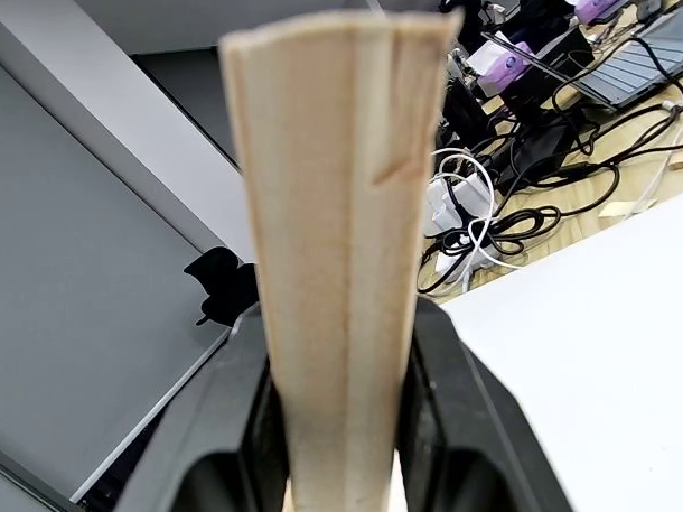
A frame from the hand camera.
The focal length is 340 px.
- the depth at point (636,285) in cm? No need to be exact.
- About 25 cm
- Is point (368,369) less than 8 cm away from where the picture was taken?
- Yes
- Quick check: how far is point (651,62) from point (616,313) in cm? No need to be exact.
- About 53 cm
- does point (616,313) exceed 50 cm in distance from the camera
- No
